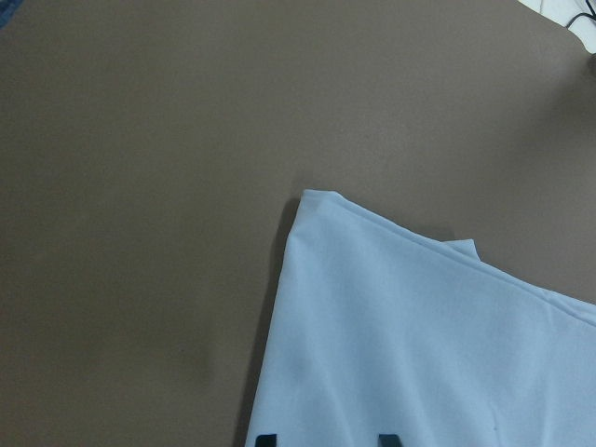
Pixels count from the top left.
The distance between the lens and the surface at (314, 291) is 22.0 cm.
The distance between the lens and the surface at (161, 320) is 19.0 cm.
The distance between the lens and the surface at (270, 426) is 19.7 cm.
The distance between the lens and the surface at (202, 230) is 20.7 cm.
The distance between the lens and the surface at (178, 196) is 20.6 cm.
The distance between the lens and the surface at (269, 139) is 23.3 cm.
